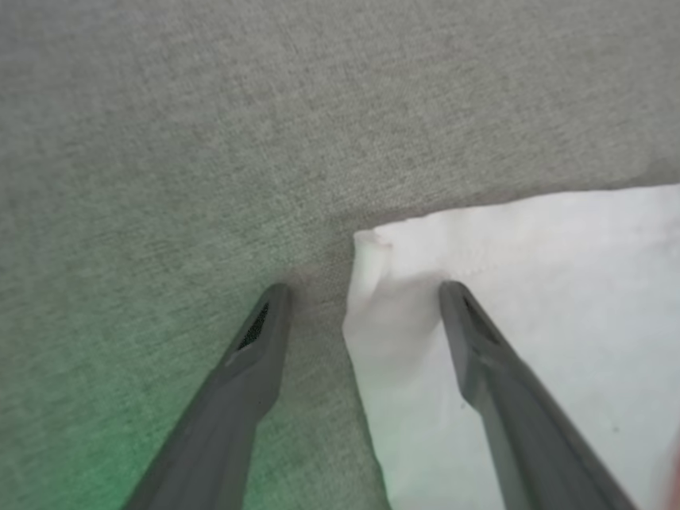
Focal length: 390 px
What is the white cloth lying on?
A grey fabric surface
Please compute the straight-line distance between the spot at pixel (421, 271) and the spot at pixel (596, 334). Answer in mm.
It's about 68 mm.
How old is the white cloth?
I can't tell the cloth's age from the photo.
Using depth, how far is the spot at pixel (86, 6) from the soft green glow seen at (125, 468) (mm)?
~126 mm
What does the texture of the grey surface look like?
It has a fine woven texture, like fabric.
